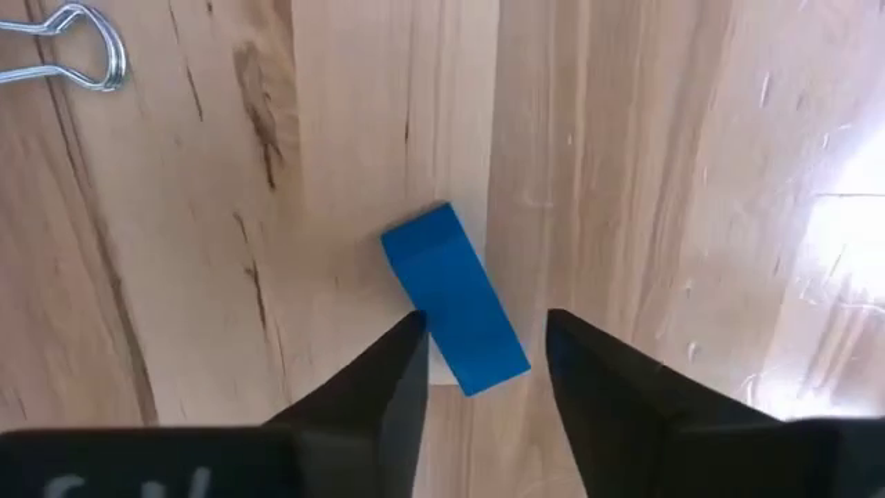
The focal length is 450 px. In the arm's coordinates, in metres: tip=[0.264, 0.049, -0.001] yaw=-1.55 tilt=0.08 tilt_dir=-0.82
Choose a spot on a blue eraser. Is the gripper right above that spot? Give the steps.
Blue eraser: pixel (434, 262)
Spot straight below the gripper: (493, 324)
Gap right in the image ~ -0.014 m
Gap up in the image ~ 0.017 m
Image right, in the arm's axes = (cos(yaw), sin(yaw)) = (cos(-1.55), sin(-1.55)) = (0.021, -1.000)
Image up, in the arm's axes = (-sin(yaw), cos(yaw)) = (1.000, 0.021)
Move = gap right * image right + gap up * image up = -0.014 * (0.021, -1.000) + 0.017 * (1.000, 0.021) = (0.017, 0.014) m
New position = tip + move = (0.264, 0.049) + (0.017, 0.014) = (0.281, 0.063) m
Length of the move = sqrt(0.017**2 + 0.014**2) = 0.022 m
Lined up (within 0.02 m)? 0.022 >= 0.02, so no
